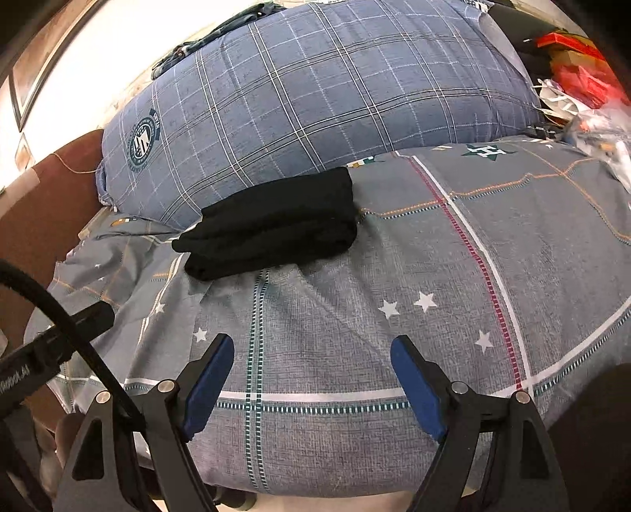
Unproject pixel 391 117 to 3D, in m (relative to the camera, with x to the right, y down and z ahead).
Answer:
(0.160, -0.311, 0.401)

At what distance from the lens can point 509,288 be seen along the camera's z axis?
143 mm

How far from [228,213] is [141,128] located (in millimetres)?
511

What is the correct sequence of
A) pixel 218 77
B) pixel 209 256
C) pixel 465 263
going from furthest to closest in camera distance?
1. pixel 218 77
2. pixel 209 256
3. pixel 465 263

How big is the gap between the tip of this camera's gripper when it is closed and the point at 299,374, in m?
0.059

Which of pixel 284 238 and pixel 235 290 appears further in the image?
pixel 235 290

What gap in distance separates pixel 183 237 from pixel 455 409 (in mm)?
302

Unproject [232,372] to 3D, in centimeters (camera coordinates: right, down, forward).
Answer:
(-7.0, 9.0, 19.4)

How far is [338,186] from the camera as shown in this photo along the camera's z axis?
0.254 metres

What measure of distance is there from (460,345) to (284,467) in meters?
0.152

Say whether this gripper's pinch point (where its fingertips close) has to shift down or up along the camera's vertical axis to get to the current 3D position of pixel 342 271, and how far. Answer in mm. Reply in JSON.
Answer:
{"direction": "up", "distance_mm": 36}

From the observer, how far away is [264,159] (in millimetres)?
471

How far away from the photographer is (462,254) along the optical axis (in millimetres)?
181

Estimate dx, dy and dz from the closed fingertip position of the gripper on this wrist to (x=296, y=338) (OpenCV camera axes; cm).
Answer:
(-1.4, 1.8, 6.2)

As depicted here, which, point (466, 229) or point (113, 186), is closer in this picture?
point (466, 229)

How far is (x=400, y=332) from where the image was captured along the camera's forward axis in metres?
0.162

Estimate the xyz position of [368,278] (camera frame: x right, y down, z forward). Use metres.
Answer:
(0.047, 0.006, 0.197)

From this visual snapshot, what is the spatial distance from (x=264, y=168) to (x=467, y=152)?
405 millimetres

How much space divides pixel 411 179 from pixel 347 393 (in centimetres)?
27.6

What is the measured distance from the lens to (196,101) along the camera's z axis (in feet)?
1.370

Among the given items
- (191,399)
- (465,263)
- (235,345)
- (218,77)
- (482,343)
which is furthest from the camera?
(218,77)

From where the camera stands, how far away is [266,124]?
0.435m

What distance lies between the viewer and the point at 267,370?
0.602 feet

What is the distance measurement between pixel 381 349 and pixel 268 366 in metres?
0.091

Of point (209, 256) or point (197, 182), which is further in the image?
point (197, 182)

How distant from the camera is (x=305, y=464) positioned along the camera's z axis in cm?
13.1

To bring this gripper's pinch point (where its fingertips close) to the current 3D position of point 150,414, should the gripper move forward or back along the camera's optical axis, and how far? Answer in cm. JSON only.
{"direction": "back", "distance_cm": 7.4}
